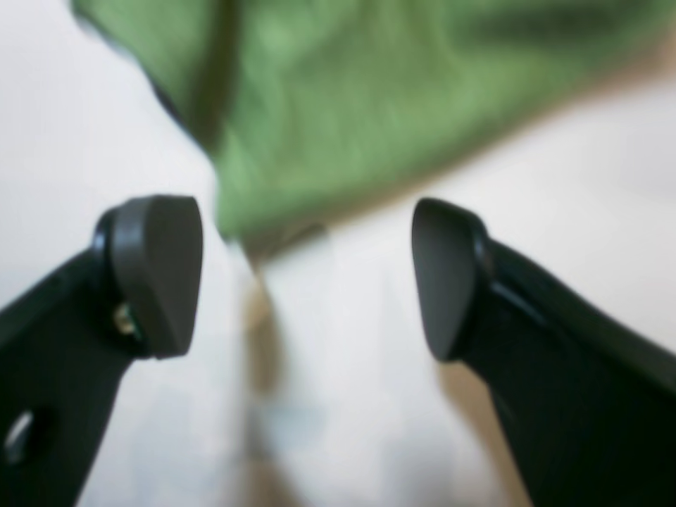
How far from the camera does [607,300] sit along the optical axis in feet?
0.558

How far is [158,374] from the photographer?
158mm

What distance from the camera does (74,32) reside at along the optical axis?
0.461 ft

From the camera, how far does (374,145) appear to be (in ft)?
0.508

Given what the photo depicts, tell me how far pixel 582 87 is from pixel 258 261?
0.476 feet

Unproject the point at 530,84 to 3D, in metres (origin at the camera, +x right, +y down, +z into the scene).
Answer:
(0.075, -0.066, 0.157)

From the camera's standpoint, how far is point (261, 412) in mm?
162

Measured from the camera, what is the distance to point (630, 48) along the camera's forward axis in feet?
0.521

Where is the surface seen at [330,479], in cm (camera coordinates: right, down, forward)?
(-0.4, 9.9, 16.9)

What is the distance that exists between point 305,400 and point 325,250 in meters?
0.065

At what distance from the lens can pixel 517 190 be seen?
0.161 meters

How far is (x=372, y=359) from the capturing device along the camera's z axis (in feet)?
0.539

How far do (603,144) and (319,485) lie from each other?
18.4 cm

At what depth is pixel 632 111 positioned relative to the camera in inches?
6.36

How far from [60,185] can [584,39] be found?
0.214 meters

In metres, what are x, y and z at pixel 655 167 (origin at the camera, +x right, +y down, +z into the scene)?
(0.127, -0.035, 0.165)

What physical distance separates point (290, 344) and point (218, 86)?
10.9 centimetres

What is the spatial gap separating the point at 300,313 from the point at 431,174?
77 mm
